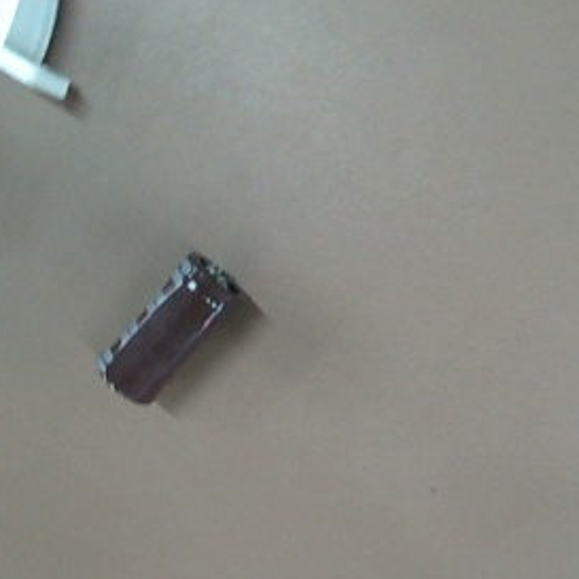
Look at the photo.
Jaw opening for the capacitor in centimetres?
2.5 cm
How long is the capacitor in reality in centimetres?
6.3 cm
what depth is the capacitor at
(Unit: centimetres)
32.5 cm
